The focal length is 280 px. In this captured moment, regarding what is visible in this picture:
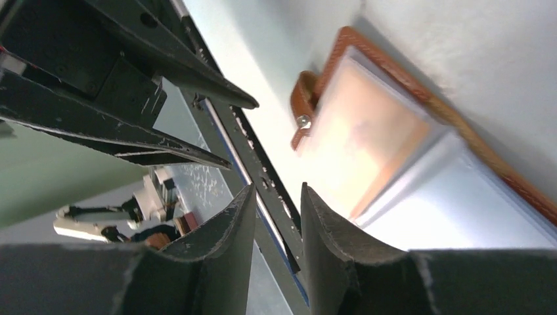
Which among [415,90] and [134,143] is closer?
[415,90]

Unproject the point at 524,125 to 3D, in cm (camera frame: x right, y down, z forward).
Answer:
(9.1, -1.2, 10.4)

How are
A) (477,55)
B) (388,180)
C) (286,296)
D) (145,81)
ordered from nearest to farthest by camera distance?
(477,55) → (388,180) → (145,81) → (286,296)

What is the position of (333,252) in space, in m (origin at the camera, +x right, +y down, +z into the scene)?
(0.012, 0.022, 0.065)

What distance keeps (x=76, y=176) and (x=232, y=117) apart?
5.445 ft

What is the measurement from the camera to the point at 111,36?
0.557 feet

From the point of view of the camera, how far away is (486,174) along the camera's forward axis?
11.4cm

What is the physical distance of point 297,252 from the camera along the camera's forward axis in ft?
0.96

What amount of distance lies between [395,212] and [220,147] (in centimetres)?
25.7

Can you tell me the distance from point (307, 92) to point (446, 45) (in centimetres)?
8.5

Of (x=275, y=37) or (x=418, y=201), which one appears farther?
(x=275, y=37)

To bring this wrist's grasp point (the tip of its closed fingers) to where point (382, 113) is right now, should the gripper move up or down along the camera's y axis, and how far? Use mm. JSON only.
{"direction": "up", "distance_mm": 39}

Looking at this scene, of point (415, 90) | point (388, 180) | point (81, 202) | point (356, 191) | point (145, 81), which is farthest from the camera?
point (81, 202)

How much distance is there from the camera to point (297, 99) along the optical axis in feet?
0.62

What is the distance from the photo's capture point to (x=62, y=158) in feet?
4.58

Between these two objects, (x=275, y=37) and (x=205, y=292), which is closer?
(x=205, y=292)

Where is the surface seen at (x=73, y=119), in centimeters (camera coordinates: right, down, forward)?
(-10.6, -2.0, 14.3)

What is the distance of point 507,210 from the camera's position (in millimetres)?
117

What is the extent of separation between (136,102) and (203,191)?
33.9 centimetres

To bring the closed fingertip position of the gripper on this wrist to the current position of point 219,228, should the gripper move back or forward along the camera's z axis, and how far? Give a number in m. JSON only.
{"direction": "back", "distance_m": 0.063}

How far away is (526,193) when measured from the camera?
0.11 meters

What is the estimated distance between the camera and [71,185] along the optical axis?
5.280 ft

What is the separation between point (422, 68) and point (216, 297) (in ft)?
0.41

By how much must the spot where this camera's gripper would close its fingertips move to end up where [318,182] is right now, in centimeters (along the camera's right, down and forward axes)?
(2.9, 0.1, 5.8)

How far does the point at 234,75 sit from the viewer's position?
27.9cm

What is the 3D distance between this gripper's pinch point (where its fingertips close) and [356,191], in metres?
0.06

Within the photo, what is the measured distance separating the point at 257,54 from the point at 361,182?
13.5 cm
